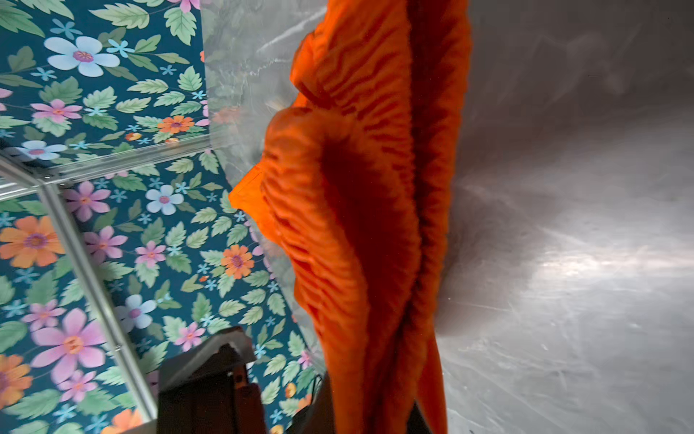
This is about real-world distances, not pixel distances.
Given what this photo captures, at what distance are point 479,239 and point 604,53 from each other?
10.3cm

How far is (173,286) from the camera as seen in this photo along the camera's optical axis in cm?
70.2

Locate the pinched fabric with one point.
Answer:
(357, 188)

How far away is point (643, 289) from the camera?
0.350 feet

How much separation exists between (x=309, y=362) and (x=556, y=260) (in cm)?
88.9

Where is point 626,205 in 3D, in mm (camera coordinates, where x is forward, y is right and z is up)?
(101, 110, 2)

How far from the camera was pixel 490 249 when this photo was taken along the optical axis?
15.7 centimetres

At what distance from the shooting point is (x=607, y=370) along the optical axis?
0.130 metres

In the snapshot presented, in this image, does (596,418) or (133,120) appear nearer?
(596,418)

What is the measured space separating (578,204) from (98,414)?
98.2 centimetres

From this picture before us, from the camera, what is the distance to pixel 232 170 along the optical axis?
2.165 feet

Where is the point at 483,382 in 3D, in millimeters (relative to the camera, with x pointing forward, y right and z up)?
(209, 103, -140)

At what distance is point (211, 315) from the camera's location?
0.731 meters

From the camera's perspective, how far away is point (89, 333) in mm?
599

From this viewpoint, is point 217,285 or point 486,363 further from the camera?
point 217,285

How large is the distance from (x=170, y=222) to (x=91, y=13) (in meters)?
0.509

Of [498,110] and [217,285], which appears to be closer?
[498,110]

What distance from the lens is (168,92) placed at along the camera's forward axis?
1.869 feet
